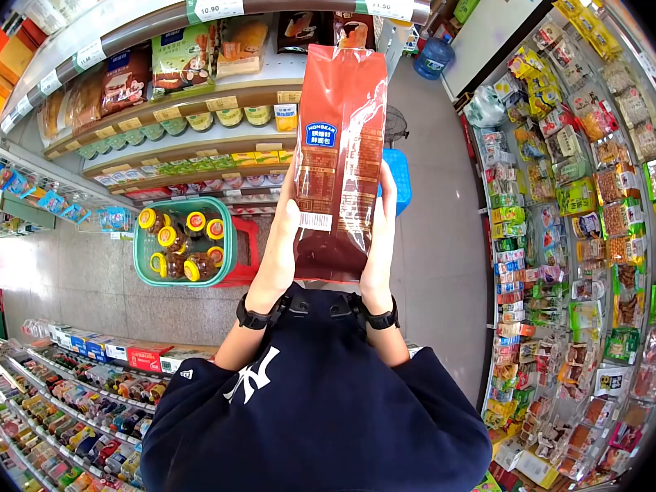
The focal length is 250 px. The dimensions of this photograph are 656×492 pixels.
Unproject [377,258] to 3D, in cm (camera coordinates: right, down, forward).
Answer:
(5.2, 1.3, 26.2)

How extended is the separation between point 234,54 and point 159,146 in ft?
1.143

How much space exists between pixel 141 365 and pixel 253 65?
1.668 meters

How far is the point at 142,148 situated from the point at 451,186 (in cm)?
187.2

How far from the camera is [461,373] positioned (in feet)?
5.272

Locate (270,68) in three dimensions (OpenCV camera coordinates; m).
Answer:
(-0.101, -0.322, 0.369)

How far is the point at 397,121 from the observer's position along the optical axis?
4.252 ft

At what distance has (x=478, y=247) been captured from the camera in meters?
1.682

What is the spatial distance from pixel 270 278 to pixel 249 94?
0.346m

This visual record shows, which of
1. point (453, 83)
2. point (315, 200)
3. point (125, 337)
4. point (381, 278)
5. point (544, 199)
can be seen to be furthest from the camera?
point (453, 83)

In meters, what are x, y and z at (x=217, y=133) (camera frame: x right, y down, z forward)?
(-0.279, -0.287, 0.552)

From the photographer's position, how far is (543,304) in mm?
1184

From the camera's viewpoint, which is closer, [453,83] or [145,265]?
[145,265]

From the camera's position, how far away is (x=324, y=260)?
10.50 inches

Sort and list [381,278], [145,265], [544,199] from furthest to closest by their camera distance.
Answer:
[544,199]
[145,265]
[381,278]

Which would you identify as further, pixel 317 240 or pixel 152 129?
pixel 152 129

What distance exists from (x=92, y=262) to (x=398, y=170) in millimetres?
2266

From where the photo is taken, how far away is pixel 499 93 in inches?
49.93

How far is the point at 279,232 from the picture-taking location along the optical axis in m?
0.238

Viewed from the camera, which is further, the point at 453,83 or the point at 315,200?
the point at 453,83

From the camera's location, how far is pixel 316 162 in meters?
0.219

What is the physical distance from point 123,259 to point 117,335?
0.593 meters

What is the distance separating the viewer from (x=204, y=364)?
1.150ft
